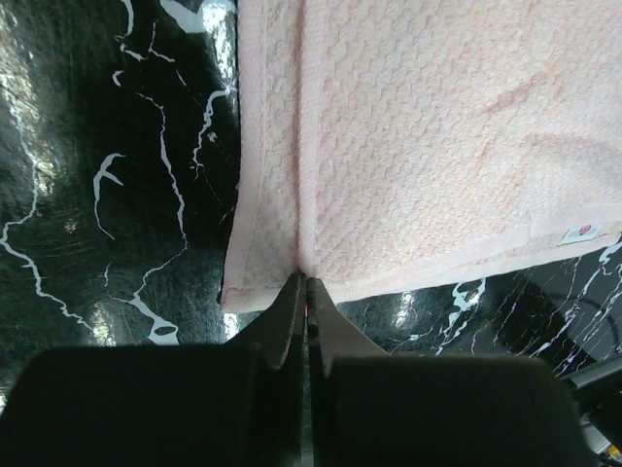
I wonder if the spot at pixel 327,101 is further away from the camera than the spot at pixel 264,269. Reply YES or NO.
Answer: NO
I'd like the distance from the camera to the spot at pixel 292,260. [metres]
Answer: 0.143 metres
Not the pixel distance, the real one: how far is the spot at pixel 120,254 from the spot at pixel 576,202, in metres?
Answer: 0.205 metres
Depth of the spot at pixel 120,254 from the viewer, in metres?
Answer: 0.117 metres
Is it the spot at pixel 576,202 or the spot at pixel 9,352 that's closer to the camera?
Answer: the spot at pixel 9,352
